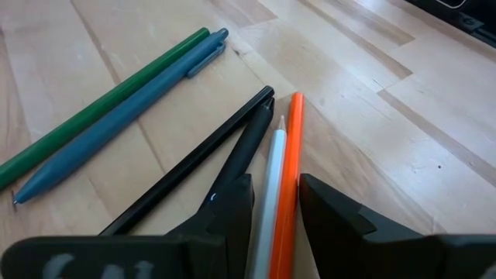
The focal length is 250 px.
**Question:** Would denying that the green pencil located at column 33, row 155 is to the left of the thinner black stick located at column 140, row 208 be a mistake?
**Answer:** yes

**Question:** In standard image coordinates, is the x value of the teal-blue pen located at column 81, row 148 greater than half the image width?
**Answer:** no

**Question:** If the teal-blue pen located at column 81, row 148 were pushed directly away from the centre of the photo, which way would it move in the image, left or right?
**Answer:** left

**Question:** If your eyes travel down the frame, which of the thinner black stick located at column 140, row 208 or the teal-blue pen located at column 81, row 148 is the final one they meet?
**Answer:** the thinner black stick

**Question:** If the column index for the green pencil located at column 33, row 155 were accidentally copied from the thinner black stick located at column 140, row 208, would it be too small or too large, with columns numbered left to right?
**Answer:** too large

